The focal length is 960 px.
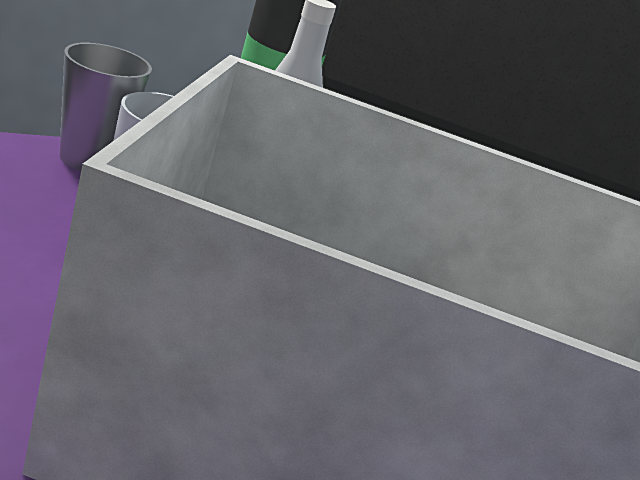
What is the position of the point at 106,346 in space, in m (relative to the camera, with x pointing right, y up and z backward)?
(-0.122, -0.061, -0.551)

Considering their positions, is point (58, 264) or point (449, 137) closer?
point (449, 137)

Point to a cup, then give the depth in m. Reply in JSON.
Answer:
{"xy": [95, 97], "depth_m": 0.939}

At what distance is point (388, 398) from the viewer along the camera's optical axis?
20.60 inches

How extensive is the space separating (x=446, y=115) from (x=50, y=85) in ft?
9.611

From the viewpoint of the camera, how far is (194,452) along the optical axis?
567 mm

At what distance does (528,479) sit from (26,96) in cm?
103.3

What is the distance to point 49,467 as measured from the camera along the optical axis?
1.958ft

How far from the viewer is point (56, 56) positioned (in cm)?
133.7

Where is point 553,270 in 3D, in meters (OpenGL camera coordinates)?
(0.180, -0.024, -0.742)

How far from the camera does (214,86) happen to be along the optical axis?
2.253ft

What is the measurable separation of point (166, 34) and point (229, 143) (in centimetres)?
68.5

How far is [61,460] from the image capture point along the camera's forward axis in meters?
0.592

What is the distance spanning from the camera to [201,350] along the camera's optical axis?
0.537 m

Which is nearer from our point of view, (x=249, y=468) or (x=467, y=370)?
(x=467, y=370)

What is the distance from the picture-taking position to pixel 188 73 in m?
1.437

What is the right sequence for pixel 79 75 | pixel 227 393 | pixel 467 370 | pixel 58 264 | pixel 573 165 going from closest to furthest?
pixel 467 370 < pixel 227 393 < pixel 58 264 < pixel 79 75 < pixel 573 165

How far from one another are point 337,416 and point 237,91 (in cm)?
30.4
